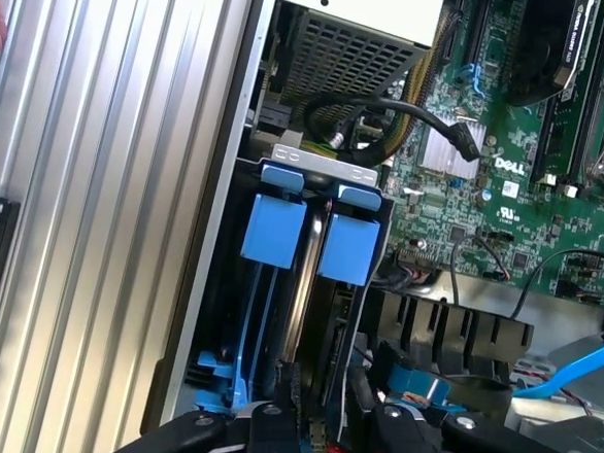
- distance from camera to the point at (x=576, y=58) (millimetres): 258
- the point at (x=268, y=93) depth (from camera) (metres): 0.19
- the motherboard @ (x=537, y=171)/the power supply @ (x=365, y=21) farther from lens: motherboard
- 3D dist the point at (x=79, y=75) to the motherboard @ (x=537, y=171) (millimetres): 363
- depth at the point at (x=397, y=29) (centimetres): 16
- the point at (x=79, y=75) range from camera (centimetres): 30
